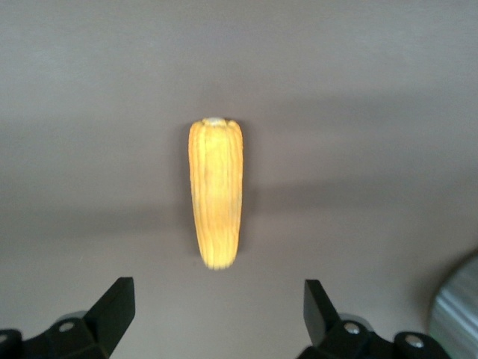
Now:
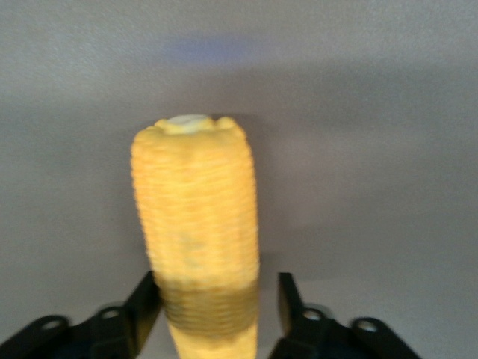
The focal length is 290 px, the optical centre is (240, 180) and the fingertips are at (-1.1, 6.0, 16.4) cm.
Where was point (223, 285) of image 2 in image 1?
[223, 198]
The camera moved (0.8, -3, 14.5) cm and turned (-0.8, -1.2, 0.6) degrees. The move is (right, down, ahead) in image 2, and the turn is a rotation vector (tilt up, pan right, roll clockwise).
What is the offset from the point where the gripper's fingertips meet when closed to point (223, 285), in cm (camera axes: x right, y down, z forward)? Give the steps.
In image 1: (223, 198)
Lens distortion: small
With the camera's turn undone = (223, 198) rotated by (0.8, 1.2, -0.6) degrees = (229, 194)
Parallax in y = 194 − 285 = -91 px
Pixels from centre = 194 − 180 = 14 px
Depth = (focal length × move down − pixels from centre × move ahead) / parallax = (290 × (-3) − 14 × 14.5) / (-91) = (-870 − 203) / (-91) = -1073 / (-91) = 11.8 cm
Right of the camera = (x − centre x) × depth / focal length = (223 − 240) × 11.8 / 290 = -0.7 cm
Down from the camera = (y − centre y) × depth / focal length = (285 − 180) × 11.8 / 290 = 4.3 cm
Offset = (right, down, depth) − fingertips = (-0.7, 4.3, 11.8) − (-1.1, 6.0, 16.4) = (0.4, -1.7, -4.6) cm
Between the fingers? no
